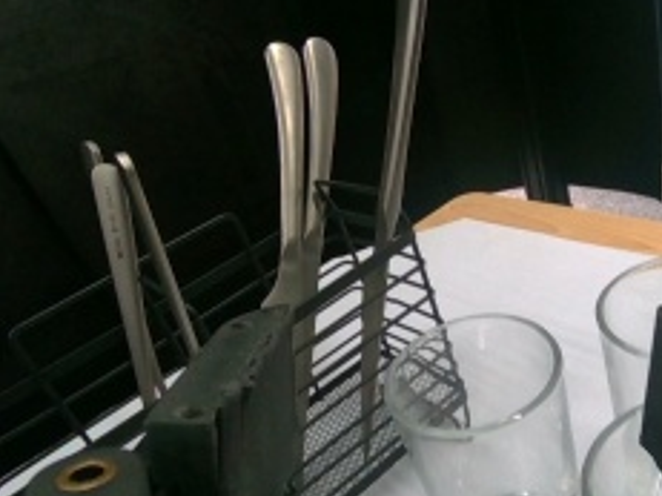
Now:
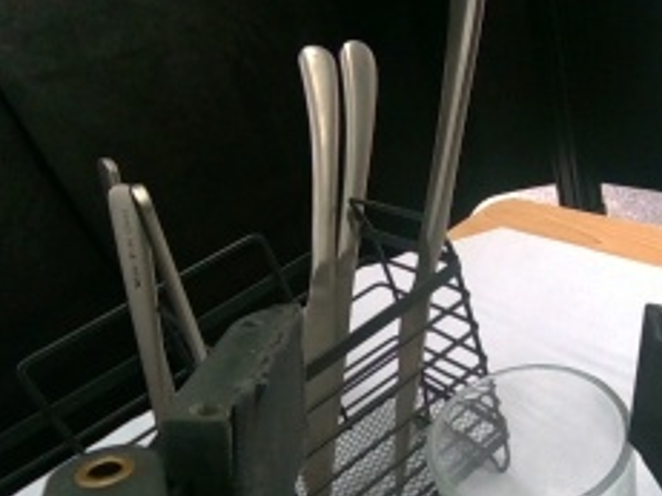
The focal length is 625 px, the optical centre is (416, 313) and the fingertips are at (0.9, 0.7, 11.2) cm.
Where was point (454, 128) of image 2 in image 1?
[404, 107]
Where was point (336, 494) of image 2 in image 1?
[308, 444]
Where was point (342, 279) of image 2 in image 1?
[309, 255]
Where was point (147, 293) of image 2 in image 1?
[129, 265]
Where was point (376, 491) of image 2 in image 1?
[344, 443]
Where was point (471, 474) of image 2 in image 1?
[432, 428]
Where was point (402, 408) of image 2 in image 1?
[366, 365]
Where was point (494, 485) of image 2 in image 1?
[453, 438]
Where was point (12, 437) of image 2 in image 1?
[5, 399]
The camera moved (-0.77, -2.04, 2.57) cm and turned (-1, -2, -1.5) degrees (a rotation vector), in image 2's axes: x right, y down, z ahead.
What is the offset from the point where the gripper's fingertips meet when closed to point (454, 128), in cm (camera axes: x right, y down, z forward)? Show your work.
Match in image 1: (404, 107)
Lens distortion: small
Corrected for the turn = (404, 107) rotated by (1, 2, 1.5) degrees = (431, 95)
Shift in y = 95 - 128 = -33 px
Pixels from centre = 95 - 313 = -218 px
Depth = (focal length * move down - pixels from centre * move ahead) / shift = (625 * (-2.04) - (-218) * 2.57) / (-33) = (-1275 - (-560.26)) / (-33) = -714.74 / (-33) = 21.7 cm
Right of the camera = (x - centre x) * depth / focal length = (454 - 416) * 21.7 / 625 = 1.3 cm
Down from the camera = (y - centre y) * depth / focal length = (128 - 313) * 21.7 / 625 = -6.4 cm
Offset = (right, down, depth) - fingertips = (1.3, -6.4, 21.7) - (0.9, 0.7, 11.2) = (0.4, -7.1, 10.5) cm
Between the fingers? no
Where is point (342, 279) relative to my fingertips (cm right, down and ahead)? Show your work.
Match in image 1: (309, 255)
Lens distortion: small
Corrected for the turn = (309, 255) rotated by (1, 2, 1.5) degrees = (333, 242)
Shift in y = 242 - 279 = -37 px
Pixels from centre = 242 - 313 = -71 px
Depth = (focal length * move down - pixels from centre * move ahead) / shift = (625 * (-2.04) - (-71) * 2.57) / (-37) = (-1275 - (-182.47)) / (-37) = -1092.53 / (-37) = 29.5 cm
Right of the camera = (x - centre x) * depth / focal length = (342 - 416) * 29.5 / 625 = -3.5 cm
Down from the camera = (y - centre y) * depth / focal length = (279 - 313) * 29.5 / 625 = -1.6 cm
Offset = (right, down, depth) - fingertips = (-3.5, -1.6, 29.5) - (0.9, 0.7, 11.2) = (-4.4, -2.3, 18.3) cm
Between the fingers? no
